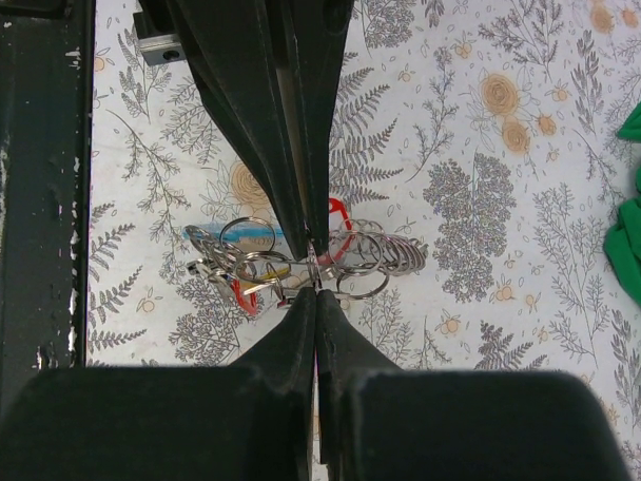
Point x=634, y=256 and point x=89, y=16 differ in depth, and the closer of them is point x=89, y=16.
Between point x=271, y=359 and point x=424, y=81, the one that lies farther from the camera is point x=424, y=81.
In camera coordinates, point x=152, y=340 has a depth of 27.4 centimeters.
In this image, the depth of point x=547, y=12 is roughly 40.0 centimeters.
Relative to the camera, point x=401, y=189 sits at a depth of 33.5 centimeters.
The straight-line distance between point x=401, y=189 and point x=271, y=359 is 27.1 centimeters.
